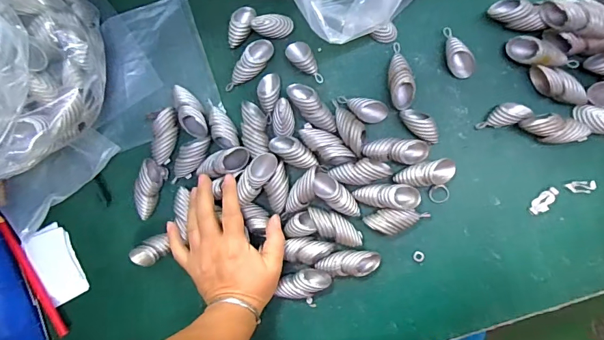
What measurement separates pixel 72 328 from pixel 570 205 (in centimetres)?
57.5

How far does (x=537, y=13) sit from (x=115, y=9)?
1.529ft

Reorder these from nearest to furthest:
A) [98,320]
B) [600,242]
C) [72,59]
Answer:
[72,59], [600,242], [98,320]

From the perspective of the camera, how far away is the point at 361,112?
1.414 feet

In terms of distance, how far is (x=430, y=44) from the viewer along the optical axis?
0.437m

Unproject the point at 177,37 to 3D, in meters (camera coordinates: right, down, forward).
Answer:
(-0.145, -0.155, 0.467)

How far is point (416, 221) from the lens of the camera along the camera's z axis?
42.4 centimetres

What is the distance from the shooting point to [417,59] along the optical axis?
43.8 centimetres

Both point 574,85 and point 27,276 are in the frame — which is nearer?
point 574,85

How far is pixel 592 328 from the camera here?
1.065 metres

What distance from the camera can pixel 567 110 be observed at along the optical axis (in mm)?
417

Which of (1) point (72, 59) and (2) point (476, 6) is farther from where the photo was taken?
(2) point (476, 6)

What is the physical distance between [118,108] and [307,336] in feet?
1.121

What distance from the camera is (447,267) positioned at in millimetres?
427

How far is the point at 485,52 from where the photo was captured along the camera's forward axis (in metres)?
0.431

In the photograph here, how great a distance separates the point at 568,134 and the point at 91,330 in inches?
22.38

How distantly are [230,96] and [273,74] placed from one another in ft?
0.189

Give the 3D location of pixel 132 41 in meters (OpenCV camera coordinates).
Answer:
(-0.197, -0.150, 0.466)

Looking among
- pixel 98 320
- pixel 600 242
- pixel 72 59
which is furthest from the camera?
pixel 98 320

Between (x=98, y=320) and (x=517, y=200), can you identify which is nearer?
(x=517, y=200)

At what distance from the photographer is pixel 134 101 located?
47.3cm

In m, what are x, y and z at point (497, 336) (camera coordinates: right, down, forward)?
(0.540, 0.463, 1.107)

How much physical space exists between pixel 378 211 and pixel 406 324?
5.08 inches
